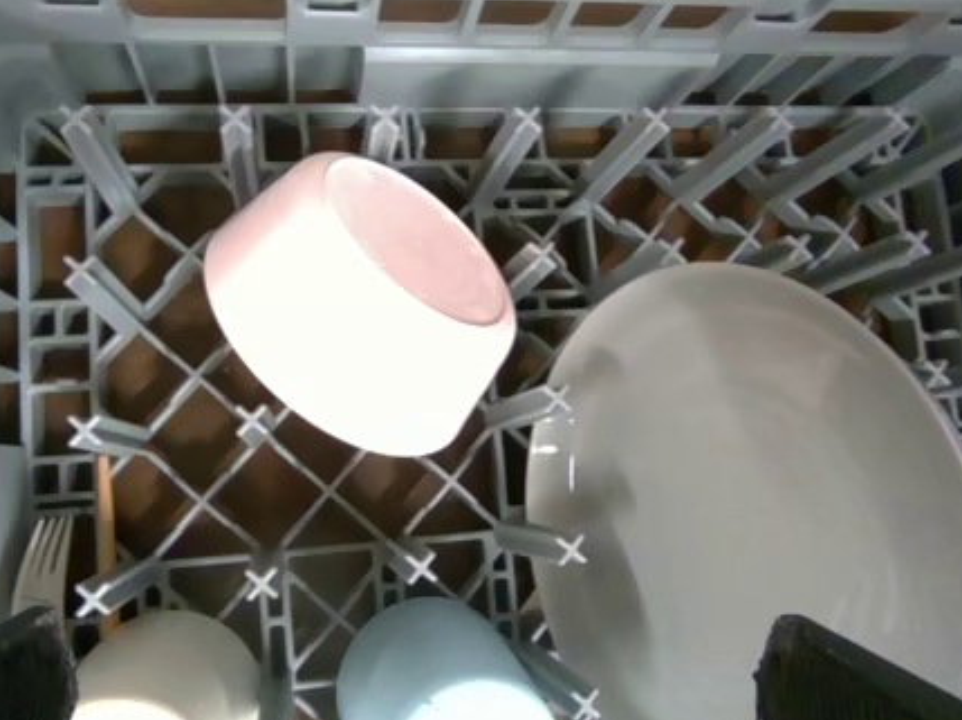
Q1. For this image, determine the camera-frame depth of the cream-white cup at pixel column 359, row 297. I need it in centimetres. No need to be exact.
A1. 23

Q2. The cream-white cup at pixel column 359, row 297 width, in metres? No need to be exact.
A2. 0.10

